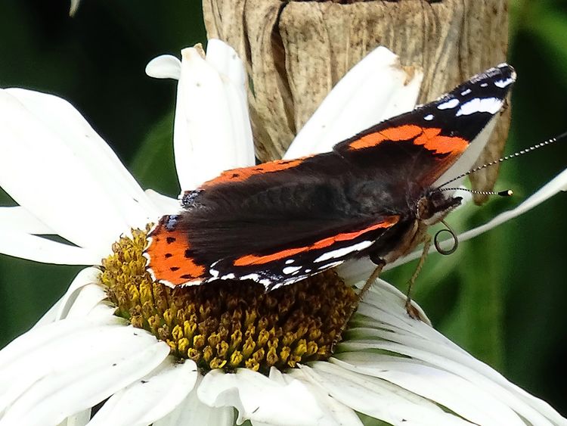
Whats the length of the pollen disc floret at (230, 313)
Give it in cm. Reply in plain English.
Maybe 2.6 cm.
